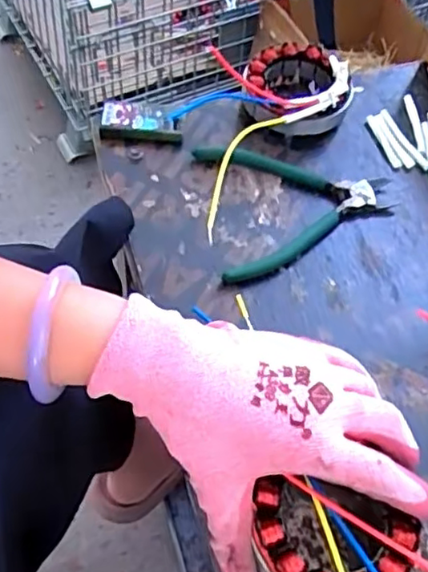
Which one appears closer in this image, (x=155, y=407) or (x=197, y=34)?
(x=155, y=407)

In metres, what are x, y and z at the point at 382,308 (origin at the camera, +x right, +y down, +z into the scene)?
(0.112, 0.014, 0.427)

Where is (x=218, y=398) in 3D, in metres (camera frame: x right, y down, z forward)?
(0.002, 0.051, 0.288)

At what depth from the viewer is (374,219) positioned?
46.6 cm

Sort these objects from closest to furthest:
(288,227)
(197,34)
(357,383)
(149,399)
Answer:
(149,399)
(357,383)
(288,227)
(197,34)

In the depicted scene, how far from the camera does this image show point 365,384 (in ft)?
1.080

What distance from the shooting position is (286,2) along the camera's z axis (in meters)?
1.032

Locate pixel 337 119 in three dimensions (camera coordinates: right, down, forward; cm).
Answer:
(9.7, -13.3, 49.7)

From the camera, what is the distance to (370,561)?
316mm

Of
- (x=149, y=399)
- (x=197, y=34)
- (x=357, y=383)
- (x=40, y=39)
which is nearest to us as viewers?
(x=149, y=399)

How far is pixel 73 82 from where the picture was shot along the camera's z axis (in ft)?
3.548

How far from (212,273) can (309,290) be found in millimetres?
67

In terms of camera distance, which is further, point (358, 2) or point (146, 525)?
point (358, 2)

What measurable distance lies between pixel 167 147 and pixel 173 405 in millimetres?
260

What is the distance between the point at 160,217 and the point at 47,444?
0.569 feet

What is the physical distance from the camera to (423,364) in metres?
0.408

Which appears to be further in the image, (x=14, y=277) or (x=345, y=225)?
(x=345, y=225)

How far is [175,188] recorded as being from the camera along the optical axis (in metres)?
0.467

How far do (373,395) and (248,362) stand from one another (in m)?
0.071

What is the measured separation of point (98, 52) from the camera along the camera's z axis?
993 mm

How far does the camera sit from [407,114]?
528 millimetres

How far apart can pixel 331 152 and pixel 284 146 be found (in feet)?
0.120

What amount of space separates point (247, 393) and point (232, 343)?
0.089ft
